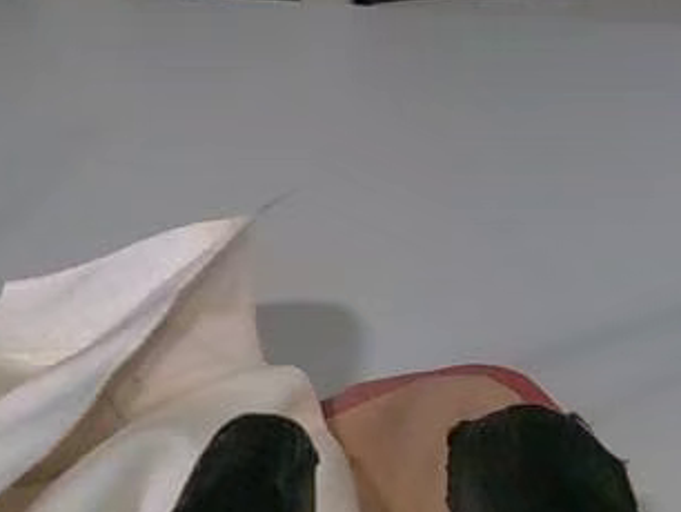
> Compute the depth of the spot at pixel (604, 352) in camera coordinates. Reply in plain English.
About 26 centimetres.
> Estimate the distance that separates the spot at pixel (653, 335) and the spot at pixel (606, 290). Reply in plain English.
Estimated: 3 centimetres.
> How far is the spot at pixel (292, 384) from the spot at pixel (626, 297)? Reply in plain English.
Just about 13 centimetres.
